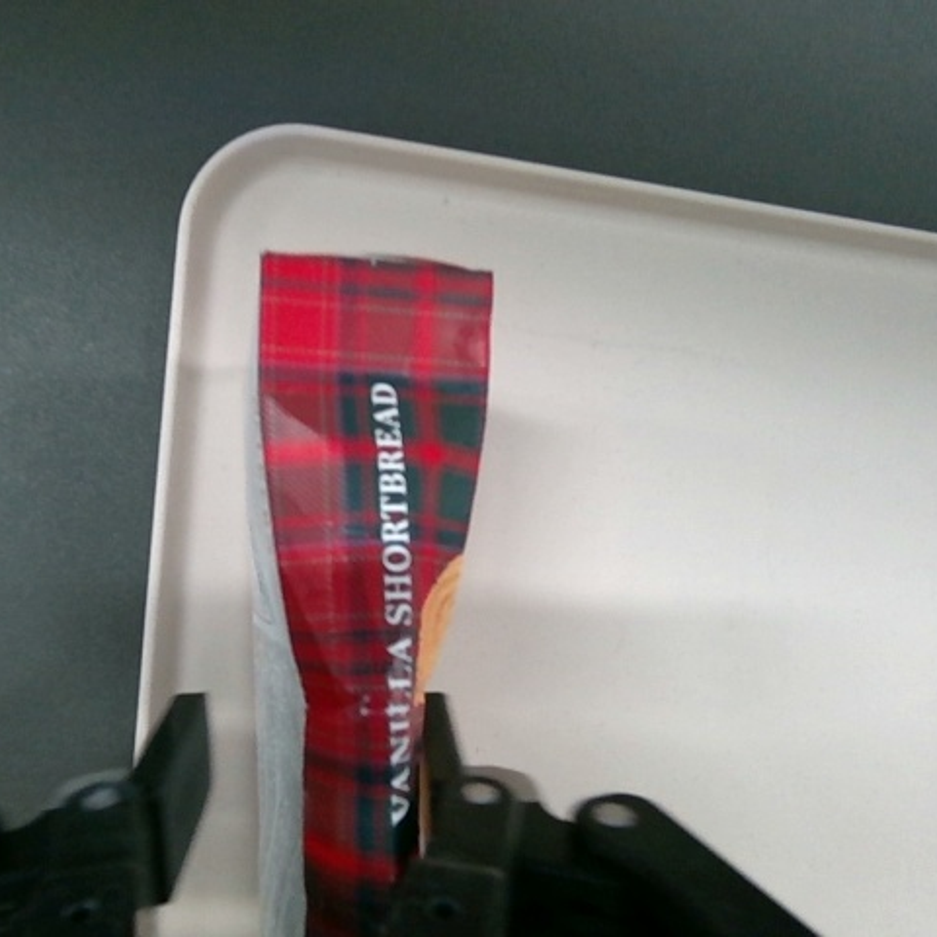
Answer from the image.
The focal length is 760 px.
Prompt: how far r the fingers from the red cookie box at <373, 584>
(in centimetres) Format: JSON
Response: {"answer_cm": 5.7}

